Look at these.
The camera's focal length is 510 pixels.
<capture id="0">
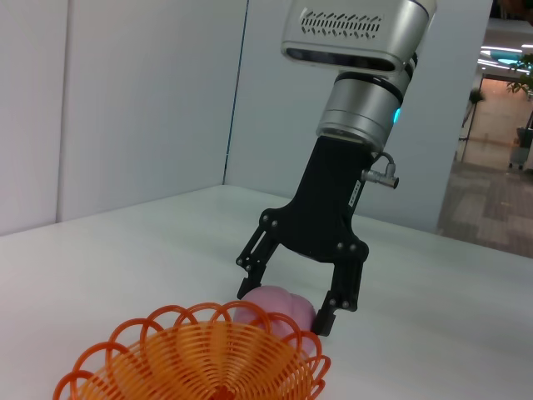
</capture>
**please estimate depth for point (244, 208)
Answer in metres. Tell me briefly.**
Estimated at 0.822 meters.

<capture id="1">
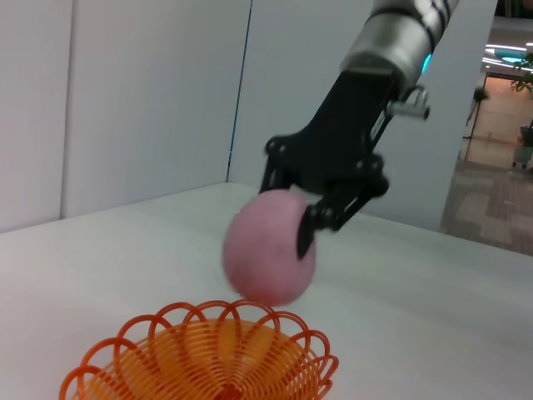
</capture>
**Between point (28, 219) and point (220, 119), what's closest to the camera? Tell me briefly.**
Point (28, 219).

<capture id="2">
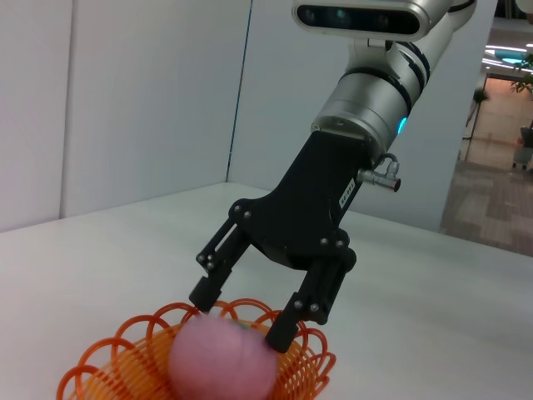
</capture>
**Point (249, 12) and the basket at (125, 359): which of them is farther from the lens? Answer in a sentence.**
Point (249, 12) is deeper.

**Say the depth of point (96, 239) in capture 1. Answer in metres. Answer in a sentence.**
The depth is 0.558 meters.

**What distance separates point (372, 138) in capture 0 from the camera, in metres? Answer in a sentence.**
It's roughly 0.365 meters from the lens.

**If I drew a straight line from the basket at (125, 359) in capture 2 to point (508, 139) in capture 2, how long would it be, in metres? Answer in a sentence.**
That's roughly 3.377 meters.

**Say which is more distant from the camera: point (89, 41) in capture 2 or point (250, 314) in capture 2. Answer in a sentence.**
Point (89, 41) in capture 2 is the farther one.

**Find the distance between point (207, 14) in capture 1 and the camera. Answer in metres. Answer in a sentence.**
It's about 0.802 meters away.

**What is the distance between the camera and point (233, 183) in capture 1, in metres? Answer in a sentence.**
I'd estimate 0.968 meters.

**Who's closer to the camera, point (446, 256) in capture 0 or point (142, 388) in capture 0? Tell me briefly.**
Looks like point (142, 388) in capture 0.

